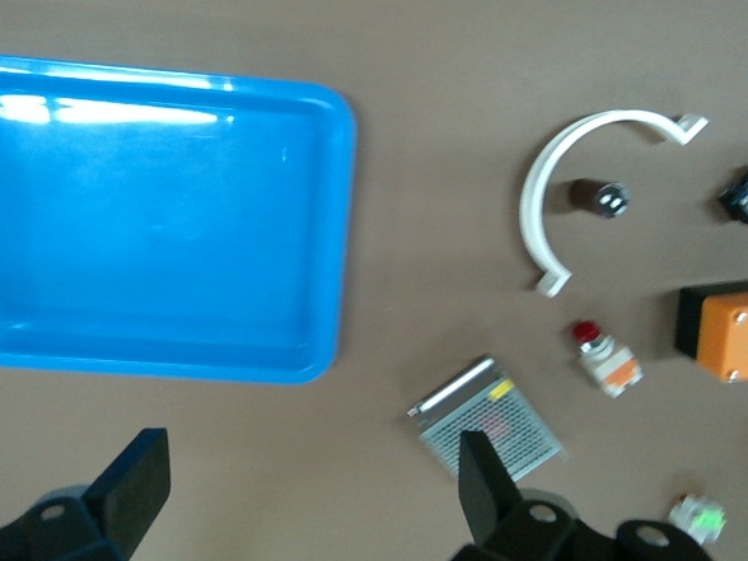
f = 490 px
Query: If a crop mistakenly cut the blue tray at pixel x=146, y=220 out of the photo, which half was removed, right or left? Answer in JSON.
Result: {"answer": "left"}
Query: To place a caption next to the white curved clip inside the gap between the white curved clip and the gripper, should it sit to the left or right of the white curved clip? Answer in JSON.
Result: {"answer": "left"}
